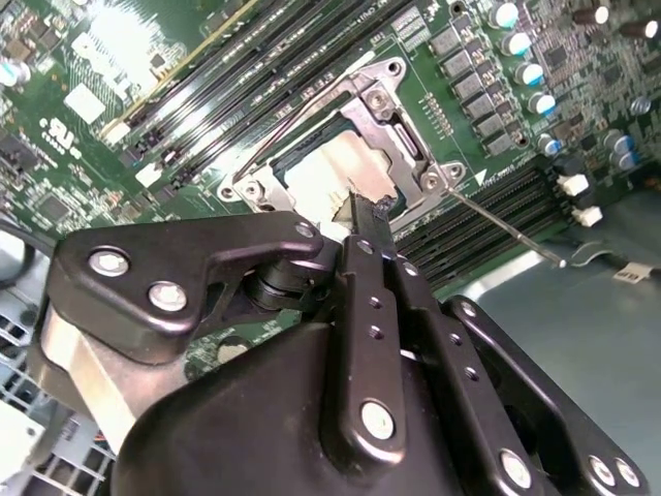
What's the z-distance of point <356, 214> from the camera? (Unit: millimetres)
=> 145 mm.
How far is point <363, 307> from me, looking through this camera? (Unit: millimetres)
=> 89 mm.
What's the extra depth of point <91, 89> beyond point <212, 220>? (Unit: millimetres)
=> 75 mm.
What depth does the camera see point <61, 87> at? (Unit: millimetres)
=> 170 mm.
